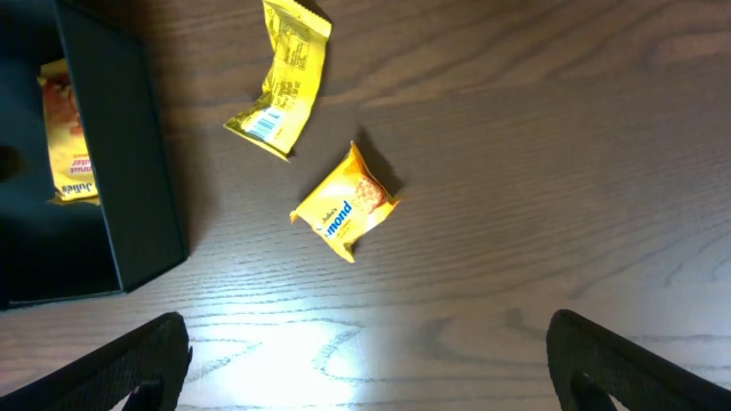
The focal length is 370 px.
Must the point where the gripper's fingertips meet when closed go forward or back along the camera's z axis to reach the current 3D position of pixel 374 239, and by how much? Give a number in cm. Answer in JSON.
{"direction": "forward", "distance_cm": 21.0}

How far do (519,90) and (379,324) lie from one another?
220 mm

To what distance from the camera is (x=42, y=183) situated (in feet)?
0.992

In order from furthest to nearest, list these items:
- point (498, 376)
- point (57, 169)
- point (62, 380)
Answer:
point (498, 376), point (57, 169), point (62, 380)

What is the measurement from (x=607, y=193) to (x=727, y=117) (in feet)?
0.348

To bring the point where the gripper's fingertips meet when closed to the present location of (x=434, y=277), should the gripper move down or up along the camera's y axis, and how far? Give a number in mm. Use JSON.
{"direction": "down", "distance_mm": 27}

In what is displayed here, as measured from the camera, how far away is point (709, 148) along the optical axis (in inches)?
11.44

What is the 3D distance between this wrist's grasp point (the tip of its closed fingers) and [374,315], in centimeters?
22.7

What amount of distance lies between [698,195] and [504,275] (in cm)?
16.7

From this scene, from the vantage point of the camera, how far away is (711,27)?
0.279m

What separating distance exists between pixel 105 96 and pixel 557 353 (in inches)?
11.67

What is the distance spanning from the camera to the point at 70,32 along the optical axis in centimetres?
22.6

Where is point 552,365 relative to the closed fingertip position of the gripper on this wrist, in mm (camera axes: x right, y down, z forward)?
(47, 5, -3)

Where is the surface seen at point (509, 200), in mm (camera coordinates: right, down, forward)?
(119, -3, 298)

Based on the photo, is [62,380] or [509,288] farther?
[509,288]

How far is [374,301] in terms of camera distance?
1.022ft

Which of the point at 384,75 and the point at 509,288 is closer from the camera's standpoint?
the point at 384,75

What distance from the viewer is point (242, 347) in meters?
0.319

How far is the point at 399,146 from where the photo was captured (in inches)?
11.60

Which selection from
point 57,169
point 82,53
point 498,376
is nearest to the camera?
point 82,53

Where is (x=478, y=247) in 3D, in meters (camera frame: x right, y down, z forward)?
(0.095, 0.036, 0.304)

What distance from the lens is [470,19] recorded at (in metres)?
0.281

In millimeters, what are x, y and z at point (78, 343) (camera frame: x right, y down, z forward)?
(-249, 122, 322)

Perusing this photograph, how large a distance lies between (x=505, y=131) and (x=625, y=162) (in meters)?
0.100

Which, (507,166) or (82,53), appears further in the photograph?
(507,166)

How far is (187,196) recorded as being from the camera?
30.3cm

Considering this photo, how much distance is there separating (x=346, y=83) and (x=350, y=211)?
10.0 centimetres
